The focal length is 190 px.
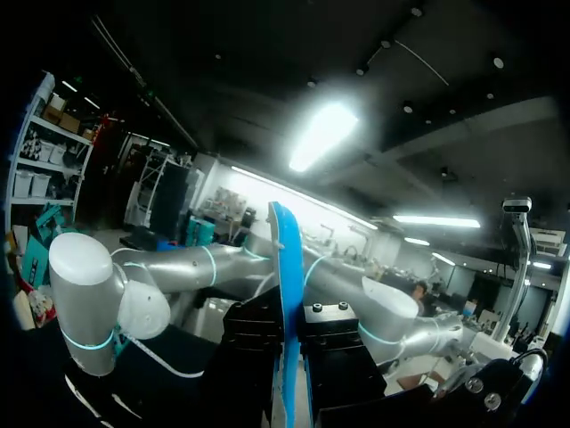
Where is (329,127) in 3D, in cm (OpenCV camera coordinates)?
(46.9, -112.5, 205.7)

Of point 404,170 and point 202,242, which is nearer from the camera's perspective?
point 202,242

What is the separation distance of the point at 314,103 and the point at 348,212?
3809 millimetres

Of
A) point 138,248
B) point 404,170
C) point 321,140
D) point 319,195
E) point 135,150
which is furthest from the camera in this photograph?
point 319,195

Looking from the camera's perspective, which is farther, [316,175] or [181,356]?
[316,175]

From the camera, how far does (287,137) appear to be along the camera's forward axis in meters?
3.667

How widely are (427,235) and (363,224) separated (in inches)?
95.61

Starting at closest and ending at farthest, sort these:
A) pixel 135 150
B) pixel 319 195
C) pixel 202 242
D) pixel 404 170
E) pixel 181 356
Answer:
pixel 181 356 → pixel 202 242 → pixel 404 170 → pixel 135 150 → pixel 319 195

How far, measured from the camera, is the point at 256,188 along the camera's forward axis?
567.2 centimetres

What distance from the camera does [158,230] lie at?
62.11 inches

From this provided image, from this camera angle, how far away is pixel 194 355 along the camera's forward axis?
523mm

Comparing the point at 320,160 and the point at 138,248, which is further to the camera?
the point at 320,160

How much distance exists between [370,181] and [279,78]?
10.519 ft

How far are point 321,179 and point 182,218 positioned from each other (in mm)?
4132

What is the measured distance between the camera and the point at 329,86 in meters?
1.937

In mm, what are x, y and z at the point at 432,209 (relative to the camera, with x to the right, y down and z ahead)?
(3694, -257, 3882)

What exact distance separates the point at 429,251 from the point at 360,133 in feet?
17.610

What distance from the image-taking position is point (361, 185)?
15.347 ft

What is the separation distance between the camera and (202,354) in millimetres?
551

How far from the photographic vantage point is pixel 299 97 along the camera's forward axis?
2.340 m

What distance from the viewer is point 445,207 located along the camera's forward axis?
11.486ft

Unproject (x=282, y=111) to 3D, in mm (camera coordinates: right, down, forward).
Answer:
(-129, -1828, 2789)

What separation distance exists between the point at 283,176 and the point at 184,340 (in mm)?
5319
